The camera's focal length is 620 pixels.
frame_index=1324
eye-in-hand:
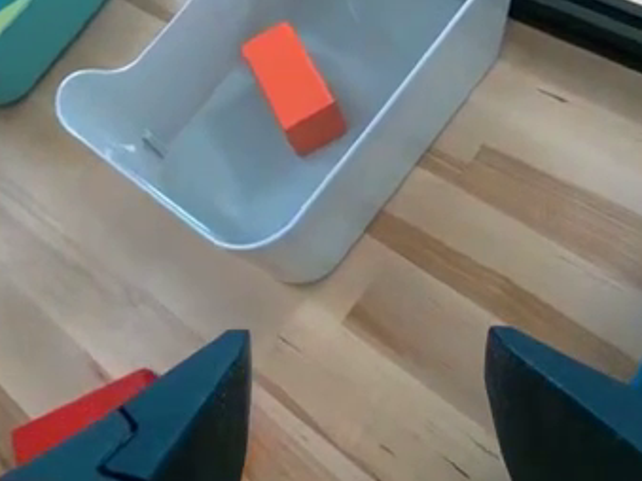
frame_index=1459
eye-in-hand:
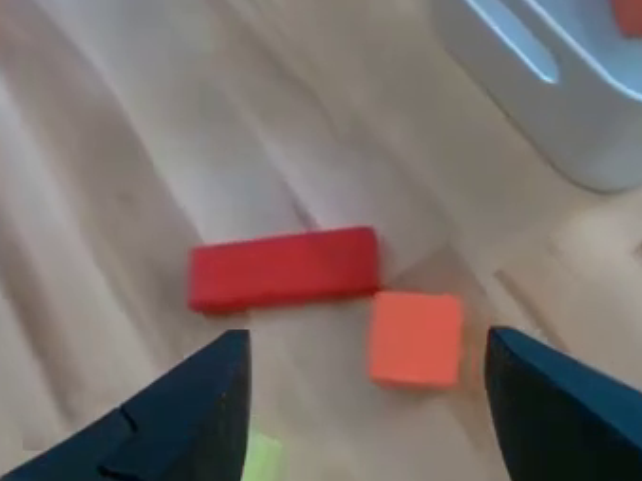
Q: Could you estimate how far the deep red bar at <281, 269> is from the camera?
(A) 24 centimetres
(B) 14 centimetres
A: A
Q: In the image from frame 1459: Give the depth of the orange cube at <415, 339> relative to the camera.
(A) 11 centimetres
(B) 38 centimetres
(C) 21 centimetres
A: C
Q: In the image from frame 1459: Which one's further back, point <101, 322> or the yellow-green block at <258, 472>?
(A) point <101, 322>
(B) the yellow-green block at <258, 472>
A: A
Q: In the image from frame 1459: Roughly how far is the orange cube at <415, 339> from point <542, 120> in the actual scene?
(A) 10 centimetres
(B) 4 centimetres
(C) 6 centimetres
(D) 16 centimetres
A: A
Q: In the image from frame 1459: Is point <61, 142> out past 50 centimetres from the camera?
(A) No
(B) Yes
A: A
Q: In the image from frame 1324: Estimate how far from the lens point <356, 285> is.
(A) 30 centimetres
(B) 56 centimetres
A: A
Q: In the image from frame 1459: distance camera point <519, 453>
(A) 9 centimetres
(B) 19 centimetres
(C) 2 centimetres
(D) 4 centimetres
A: A
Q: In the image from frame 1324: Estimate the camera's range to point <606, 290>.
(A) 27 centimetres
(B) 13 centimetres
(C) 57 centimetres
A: A
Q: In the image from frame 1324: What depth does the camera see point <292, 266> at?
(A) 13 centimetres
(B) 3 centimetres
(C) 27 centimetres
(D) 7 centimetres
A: C
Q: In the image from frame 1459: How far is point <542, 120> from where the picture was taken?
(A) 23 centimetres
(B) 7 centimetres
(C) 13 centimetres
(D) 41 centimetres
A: A
